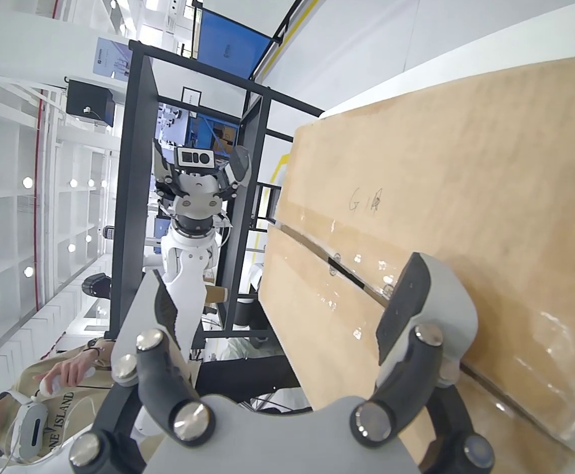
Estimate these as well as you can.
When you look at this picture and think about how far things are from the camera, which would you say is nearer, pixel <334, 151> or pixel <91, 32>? Pixel <334, 151>.
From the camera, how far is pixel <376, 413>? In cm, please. Around 5.4 cm.
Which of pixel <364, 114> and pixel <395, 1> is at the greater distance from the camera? Pixel <395, 1>.
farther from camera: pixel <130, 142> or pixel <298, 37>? Pixel <298, 37>.
